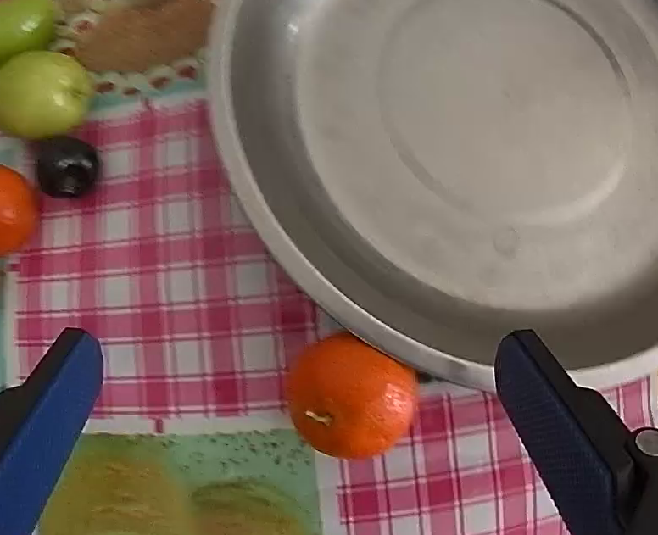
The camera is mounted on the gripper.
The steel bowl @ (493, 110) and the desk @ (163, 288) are 14.7 centimetres apart.
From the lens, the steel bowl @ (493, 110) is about 19.5 centimetres away.
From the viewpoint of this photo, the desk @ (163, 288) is 18.7 centimetres away.
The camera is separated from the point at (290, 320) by 18.4 centimetres.
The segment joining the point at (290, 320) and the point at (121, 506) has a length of 9.7 centimetres.
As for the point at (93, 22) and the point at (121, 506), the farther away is the point at (93, 22).
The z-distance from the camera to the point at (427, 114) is 19.6 centimetres.
